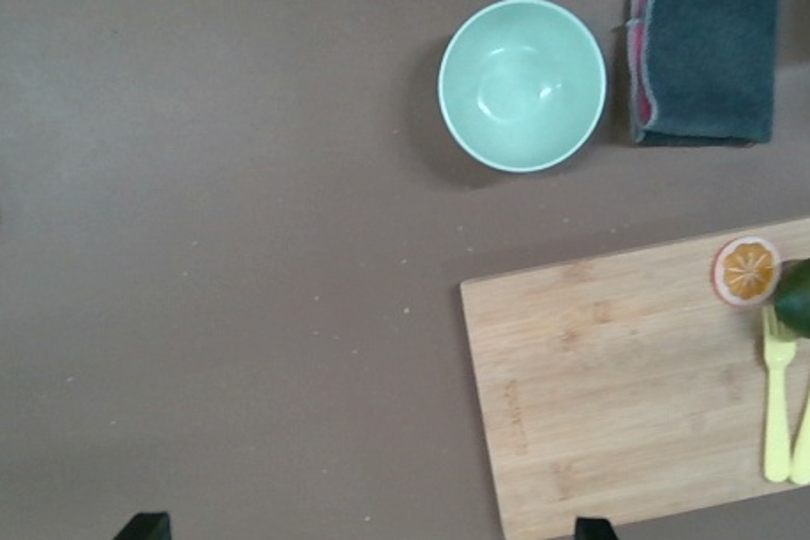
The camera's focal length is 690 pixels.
1. Quick check: fingertips to the wooden cutting board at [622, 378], along the approach axis, how far?
Roughly 39.8 centimeters.
2. Do we move right or left to line up with the wooden cutting board?
Right, as far as I can tell.
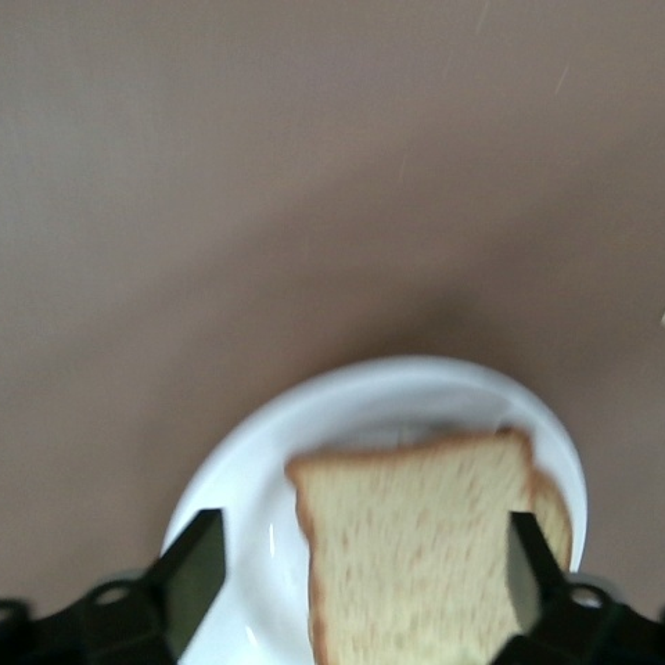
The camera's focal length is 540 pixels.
3. Quick check: fingertips to the white plate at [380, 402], along the approach axis, how far?
Roughly 9.2 centimeters.
